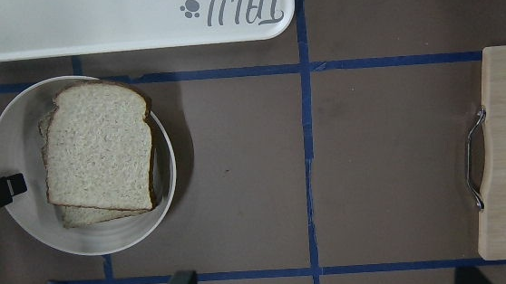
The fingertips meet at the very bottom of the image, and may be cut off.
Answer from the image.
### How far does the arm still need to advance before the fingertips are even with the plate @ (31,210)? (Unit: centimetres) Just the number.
29.8

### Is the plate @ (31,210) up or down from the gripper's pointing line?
down

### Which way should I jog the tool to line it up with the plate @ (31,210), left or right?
left

